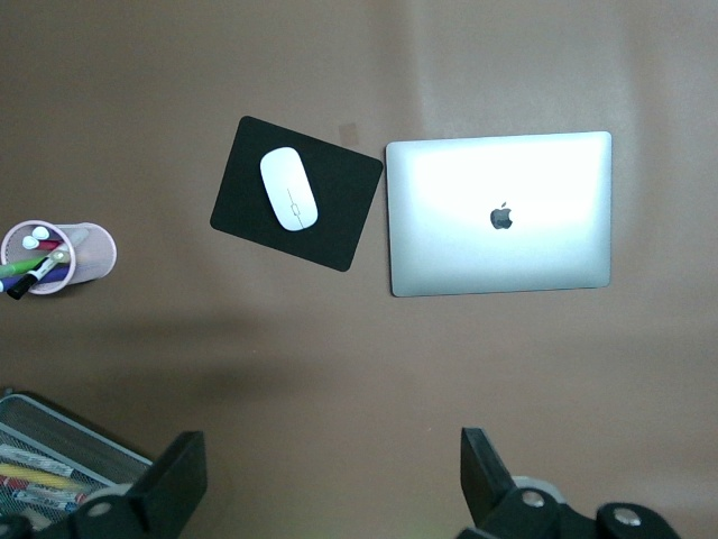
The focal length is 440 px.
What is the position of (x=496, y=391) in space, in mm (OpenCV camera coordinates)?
(193, 168, 624)

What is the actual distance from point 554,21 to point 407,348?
1.567 ft

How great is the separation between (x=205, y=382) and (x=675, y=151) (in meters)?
0.73

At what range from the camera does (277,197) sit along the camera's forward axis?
0.58 m

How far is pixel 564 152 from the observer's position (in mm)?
578

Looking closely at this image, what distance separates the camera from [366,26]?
57.1 cm

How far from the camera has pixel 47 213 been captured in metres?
0.61

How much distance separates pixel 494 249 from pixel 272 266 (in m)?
0.31

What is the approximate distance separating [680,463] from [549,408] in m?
0.21

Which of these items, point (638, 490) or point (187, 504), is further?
point (638, 490)

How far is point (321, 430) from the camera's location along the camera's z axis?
25.16 inches

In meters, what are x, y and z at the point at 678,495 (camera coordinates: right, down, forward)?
(0.463, 0.325, 0.634)

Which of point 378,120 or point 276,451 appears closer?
point 378,120

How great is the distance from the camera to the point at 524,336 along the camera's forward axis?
0.61m

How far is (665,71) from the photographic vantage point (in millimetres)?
567

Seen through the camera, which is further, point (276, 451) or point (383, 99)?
point (276, 451)

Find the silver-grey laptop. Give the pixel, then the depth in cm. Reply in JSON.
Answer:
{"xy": [500, 213], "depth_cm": 59.0}

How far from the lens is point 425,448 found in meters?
0.64
